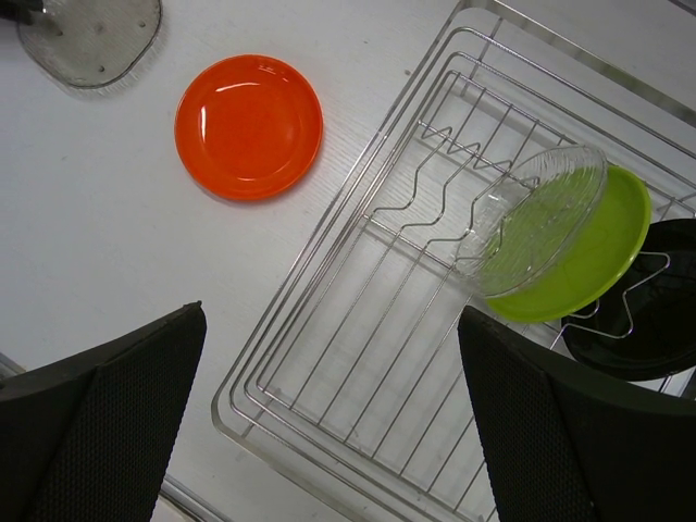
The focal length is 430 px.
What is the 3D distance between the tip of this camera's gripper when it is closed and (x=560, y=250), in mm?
206

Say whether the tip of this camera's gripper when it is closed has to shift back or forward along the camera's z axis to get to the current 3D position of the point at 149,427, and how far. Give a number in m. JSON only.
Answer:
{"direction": "back", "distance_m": 0.041}

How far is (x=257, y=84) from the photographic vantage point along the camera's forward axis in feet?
1.445

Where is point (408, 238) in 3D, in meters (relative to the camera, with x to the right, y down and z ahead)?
(0.061, -0.029, 0.432)

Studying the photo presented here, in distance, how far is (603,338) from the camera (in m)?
0.347

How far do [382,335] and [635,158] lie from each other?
313 mm

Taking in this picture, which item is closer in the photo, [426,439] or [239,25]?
[426,439]

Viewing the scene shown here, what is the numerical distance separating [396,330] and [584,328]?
168 millimetres

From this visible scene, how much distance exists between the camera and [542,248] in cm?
32.5

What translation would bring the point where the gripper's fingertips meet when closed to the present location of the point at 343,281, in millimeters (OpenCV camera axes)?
(1, -3, 282)

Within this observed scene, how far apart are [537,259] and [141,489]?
0.956 feet

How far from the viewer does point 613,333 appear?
342 mm

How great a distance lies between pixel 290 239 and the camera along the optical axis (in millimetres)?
436

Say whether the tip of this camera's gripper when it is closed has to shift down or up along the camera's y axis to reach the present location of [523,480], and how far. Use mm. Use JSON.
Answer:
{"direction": "down", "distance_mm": 31}

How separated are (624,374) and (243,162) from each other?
1.270 feet

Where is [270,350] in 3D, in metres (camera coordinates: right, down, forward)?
(-0.079, 0.084, 0.430)

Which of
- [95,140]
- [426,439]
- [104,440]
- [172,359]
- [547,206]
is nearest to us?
[104,440]

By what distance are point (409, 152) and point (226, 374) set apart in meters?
0.292

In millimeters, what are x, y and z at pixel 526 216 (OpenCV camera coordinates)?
(158, -45, 377)

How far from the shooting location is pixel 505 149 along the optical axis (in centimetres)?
43.3

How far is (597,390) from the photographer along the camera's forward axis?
77mm

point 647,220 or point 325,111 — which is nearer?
point 647,220

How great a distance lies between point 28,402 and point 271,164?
390 millimetres

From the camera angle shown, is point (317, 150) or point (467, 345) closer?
point (467, 345)

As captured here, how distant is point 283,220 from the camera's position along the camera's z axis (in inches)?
17.23

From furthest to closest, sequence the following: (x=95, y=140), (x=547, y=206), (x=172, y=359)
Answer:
(x=95, y=140)
(x=547, y=206)
(x=172, y=359)

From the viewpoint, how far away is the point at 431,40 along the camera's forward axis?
444mm
